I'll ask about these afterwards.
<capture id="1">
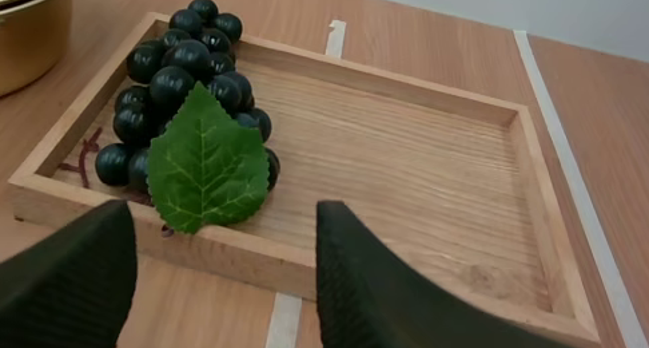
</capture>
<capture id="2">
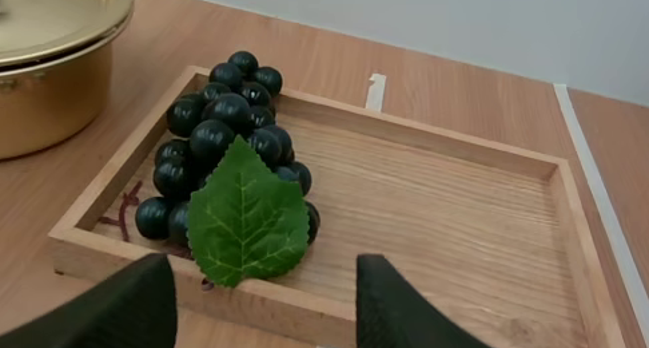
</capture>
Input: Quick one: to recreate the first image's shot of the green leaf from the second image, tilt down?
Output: yes
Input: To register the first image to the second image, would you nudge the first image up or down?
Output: down
